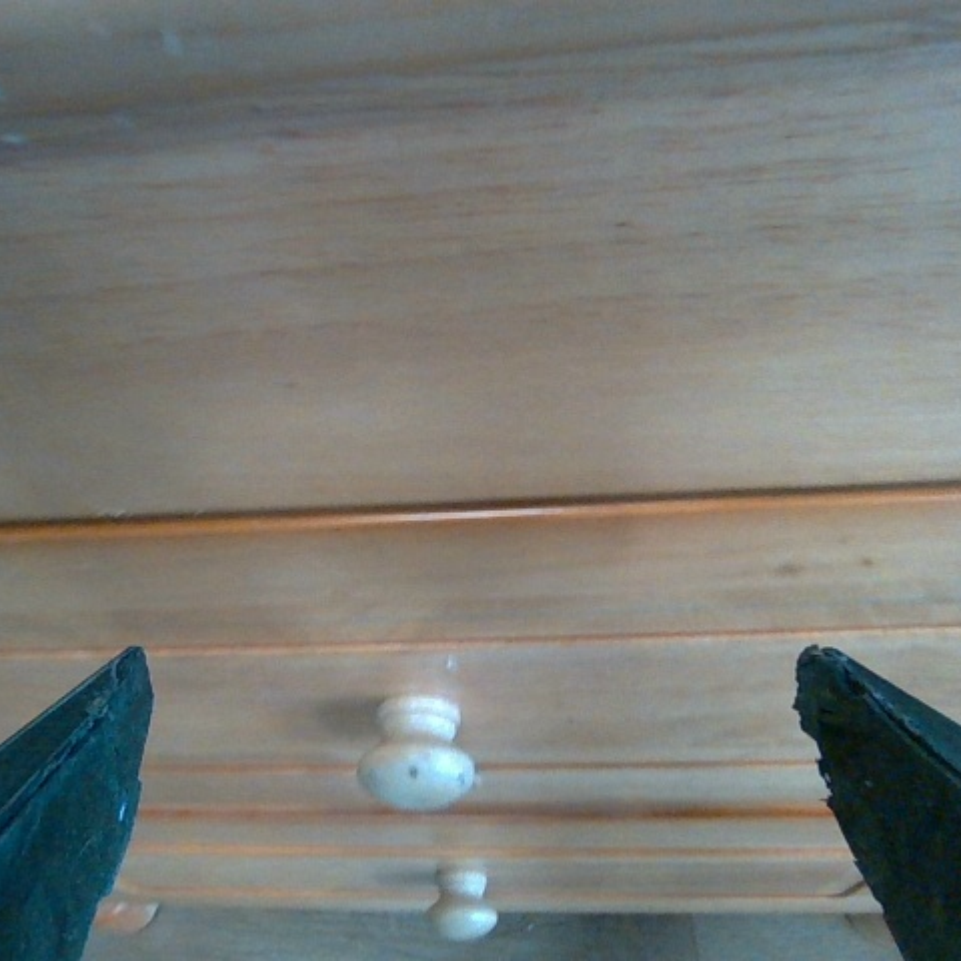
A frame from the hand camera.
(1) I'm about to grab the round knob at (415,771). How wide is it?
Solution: 0.020 meters
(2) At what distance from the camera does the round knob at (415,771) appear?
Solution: 0.162 meters
